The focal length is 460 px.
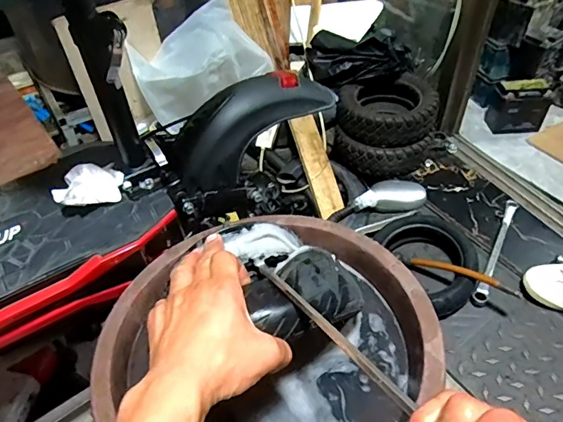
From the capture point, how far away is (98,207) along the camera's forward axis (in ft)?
2.02

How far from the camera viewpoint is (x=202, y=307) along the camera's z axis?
1.235 ft

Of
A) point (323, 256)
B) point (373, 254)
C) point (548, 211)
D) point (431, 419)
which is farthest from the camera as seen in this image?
point (548, 211)

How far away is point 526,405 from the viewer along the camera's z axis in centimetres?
83.4

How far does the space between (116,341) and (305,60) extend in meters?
0.97

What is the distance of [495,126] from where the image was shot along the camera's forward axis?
1.34 meters

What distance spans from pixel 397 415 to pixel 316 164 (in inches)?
29.38

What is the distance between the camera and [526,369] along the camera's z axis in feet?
2.85

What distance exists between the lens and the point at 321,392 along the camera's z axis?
50.8 cm

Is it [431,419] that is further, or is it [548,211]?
[548,211]

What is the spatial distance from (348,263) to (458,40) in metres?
0.81

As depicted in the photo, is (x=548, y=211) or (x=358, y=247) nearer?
(x=358, y=247)

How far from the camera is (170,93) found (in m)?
1.15

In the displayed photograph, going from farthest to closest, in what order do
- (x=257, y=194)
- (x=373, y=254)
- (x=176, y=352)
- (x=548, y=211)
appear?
(x=548, y=211) → (x=257, y=194) → (x=373, y=254) → (x=176, y=352)

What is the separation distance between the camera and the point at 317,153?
1.17 meters

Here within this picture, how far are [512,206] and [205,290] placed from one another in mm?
918

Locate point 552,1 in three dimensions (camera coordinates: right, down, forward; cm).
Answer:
(73.2, -56.7, 123.7)

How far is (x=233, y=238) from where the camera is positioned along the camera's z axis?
19.87 inches

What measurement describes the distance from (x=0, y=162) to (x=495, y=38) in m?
1.27

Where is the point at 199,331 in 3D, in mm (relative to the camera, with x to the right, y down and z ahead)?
(-64, 94, 357)

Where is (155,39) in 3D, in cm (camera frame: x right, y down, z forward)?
(-32.5, -44.4, 118.4)

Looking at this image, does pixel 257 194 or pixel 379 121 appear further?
pixel 379 121

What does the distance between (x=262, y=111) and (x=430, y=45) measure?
2.915ft
